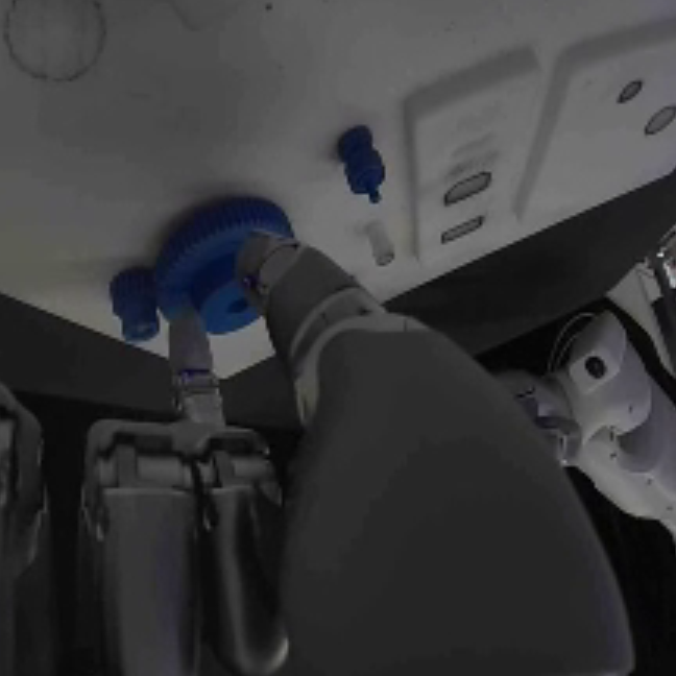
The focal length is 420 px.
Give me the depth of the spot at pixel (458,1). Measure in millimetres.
112 mm
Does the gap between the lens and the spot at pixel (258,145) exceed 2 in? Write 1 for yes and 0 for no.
1
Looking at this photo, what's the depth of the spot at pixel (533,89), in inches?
5.8 in
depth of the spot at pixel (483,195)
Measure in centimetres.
20.5 cm
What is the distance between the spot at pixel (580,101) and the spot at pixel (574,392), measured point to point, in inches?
9.8 in
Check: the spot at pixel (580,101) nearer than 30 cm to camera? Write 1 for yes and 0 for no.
1
